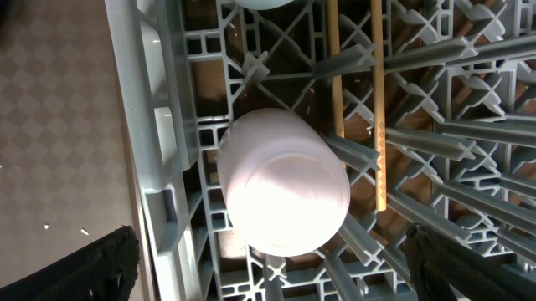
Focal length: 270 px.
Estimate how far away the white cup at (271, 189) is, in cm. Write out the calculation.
Real size ≈ 5.4 cm
Edge pixels: (232, 222), (325, 144)
Size in pixels = √((325 − 232)² + (222 − 144)²) = 121 px
Distance from the camera = focal length × real size / size in pixels = 270 × 5.4 / 121 = 12.0 cm
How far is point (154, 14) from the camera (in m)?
0.141
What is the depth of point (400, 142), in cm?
19.2
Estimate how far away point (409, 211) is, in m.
0.193
